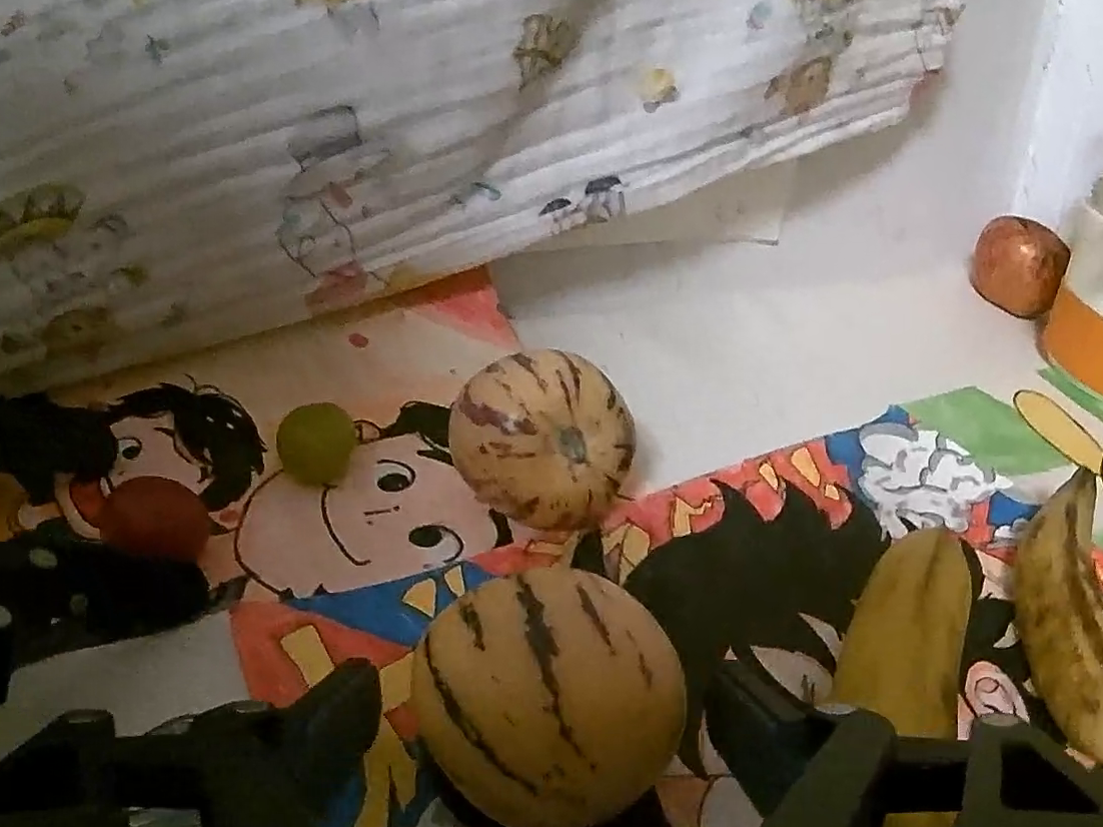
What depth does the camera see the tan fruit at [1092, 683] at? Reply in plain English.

It's roughly 15.4 cm from the lens.

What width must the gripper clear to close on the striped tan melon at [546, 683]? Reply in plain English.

Looks like 4.7 cm.

